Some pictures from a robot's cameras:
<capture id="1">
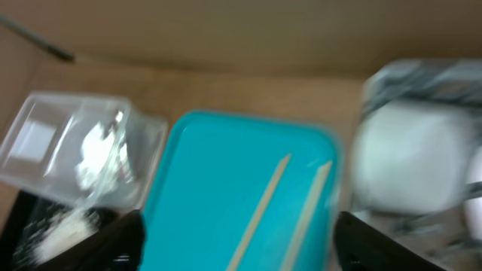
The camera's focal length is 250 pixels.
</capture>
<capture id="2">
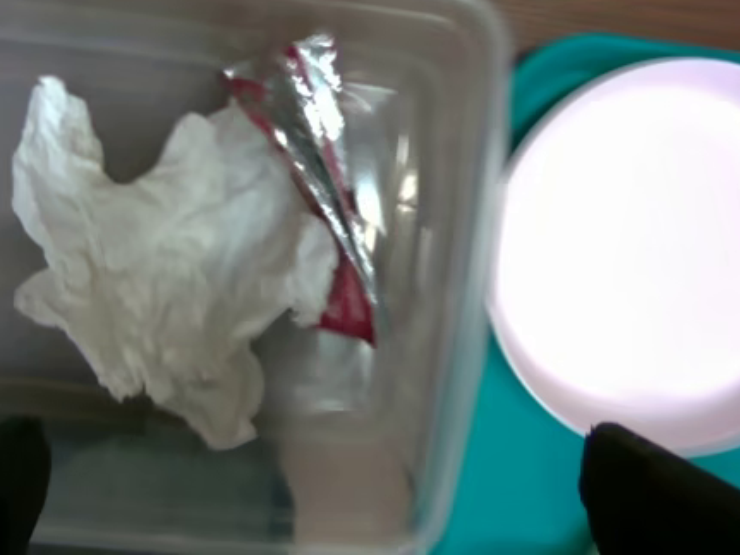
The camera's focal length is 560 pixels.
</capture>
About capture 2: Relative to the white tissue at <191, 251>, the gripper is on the right.
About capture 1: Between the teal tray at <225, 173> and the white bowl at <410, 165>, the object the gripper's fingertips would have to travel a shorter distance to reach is the white bowl.
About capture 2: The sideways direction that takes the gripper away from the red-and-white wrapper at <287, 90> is right.
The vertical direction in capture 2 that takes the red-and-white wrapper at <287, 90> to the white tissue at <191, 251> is down.
